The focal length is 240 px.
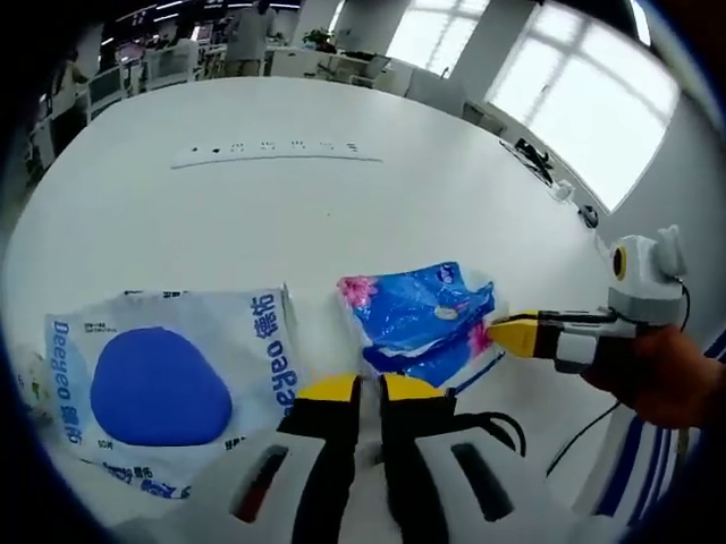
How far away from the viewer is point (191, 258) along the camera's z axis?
0.494ft

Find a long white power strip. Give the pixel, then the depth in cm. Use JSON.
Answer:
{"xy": [272, 150], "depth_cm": 26.6}

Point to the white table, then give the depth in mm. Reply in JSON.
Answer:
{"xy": [284, 215], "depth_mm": 208}

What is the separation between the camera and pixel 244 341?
124 mm

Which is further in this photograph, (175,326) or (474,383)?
(474,383)

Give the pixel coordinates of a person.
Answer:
(244, 34)

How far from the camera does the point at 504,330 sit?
168mm

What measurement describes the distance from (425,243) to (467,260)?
56mm

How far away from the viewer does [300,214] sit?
21.4 centimetres

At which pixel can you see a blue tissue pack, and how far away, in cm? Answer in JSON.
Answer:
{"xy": [418, 317], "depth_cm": 16.6}

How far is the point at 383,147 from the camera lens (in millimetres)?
366

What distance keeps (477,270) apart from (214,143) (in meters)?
0.377

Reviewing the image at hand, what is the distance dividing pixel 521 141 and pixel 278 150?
163.2 cm

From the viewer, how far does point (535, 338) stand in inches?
5.70

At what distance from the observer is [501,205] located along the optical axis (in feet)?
1.328

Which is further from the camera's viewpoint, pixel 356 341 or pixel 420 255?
pixel 420 255

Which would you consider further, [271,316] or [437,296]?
[437,296]

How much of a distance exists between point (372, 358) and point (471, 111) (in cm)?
219.9

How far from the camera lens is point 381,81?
2303 millimetres

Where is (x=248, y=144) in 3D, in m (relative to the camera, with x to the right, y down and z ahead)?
(-0.164, -0.169, 0.261)

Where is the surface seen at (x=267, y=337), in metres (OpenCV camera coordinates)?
(-0.060, 0.039, 0.126)
